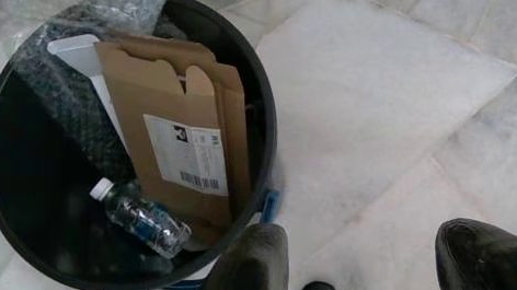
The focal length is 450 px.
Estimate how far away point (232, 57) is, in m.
0.423
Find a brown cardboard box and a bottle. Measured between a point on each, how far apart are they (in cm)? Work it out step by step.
Brown cardboard box: pixel (170, 123), depth ≈ 47.5 cm
Bottle: pixel (140, 216), depth ≈ 54.0 cm
Offset across the image ≈ 11.5 cm
Depth offset = 54.0 − 47.5 = 6.5 cm
Total distance = √(offset across the image² + depth offset²) = √(11.5² + 6.5²) = 13.2 cm
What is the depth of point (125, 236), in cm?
53.1
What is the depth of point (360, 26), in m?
0.689
